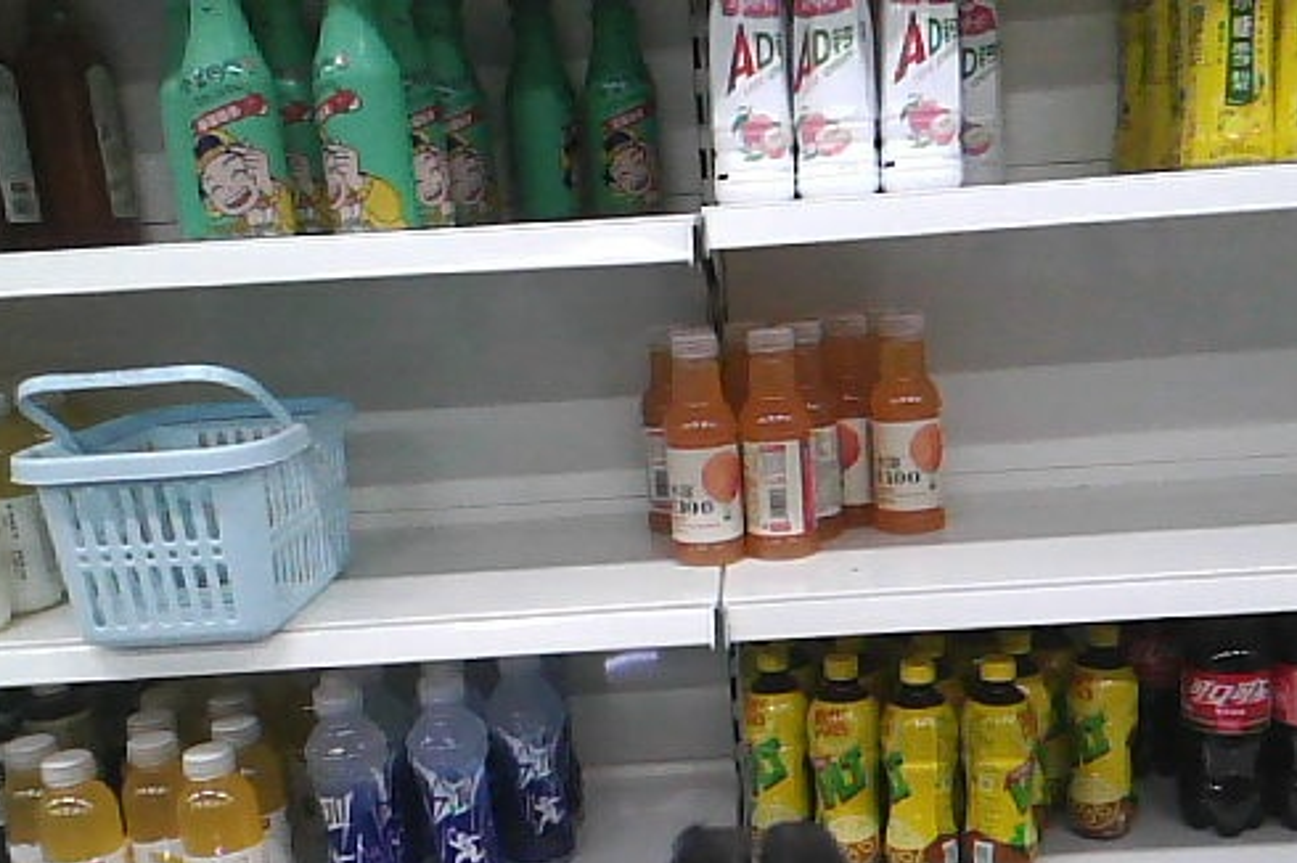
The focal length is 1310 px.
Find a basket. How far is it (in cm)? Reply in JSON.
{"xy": [186, 504], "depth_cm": 96.5}
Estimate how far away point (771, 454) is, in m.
1.11
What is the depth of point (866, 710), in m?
1.15
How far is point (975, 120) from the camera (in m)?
1.14
